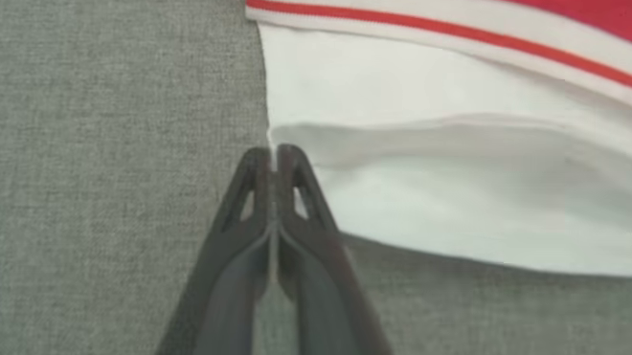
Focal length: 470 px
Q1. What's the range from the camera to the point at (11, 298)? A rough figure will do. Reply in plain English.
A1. It's about 12 cm away.

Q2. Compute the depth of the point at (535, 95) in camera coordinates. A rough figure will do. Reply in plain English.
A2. I'd say 15 cm.

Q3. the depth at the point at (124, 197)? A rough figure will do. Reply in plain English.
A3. It's 13 cm away.

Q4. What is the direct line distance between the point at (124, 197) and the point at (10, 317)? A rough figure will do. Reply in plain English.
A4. Straight line: 4 cm.

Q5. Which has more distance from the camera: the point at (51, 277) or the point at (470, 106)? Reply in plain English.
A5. The point at (470, 106) is the more distant one.

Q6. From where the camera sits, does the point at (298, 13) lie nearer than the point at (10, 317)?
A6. Nope.

